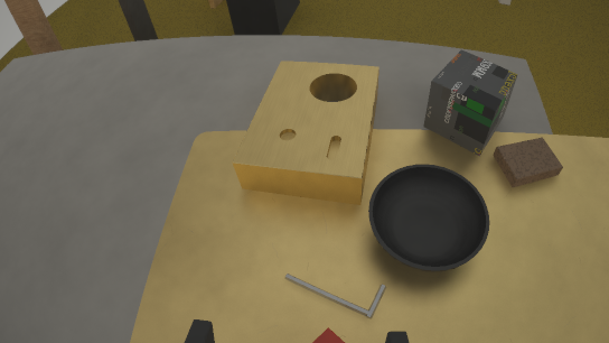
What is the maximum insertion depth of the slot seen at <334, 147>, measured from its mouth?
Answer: around 0.6 cm
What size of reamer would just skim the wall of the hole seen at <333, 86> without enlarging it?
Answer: around 4.7 cm
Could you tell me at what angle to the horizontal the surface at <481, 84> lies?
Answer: around 0 deg
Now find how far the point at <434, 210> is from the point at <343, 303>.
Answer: around 11.1 cm
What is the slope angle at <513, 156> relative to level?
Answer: around 0 deg
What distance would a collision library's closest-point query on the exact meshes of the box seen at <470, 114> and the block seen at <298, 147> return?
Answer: around 5.2 cm
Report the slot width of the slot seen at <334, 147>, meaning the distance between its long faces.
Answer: around 0.9 cm
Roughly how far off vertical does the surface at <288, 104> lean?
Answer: around 90 deg
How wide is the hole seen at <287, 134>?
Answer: around 1.5 cm
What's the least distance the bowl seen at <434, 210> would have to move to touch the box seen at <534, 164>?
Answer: around 5.5 cm
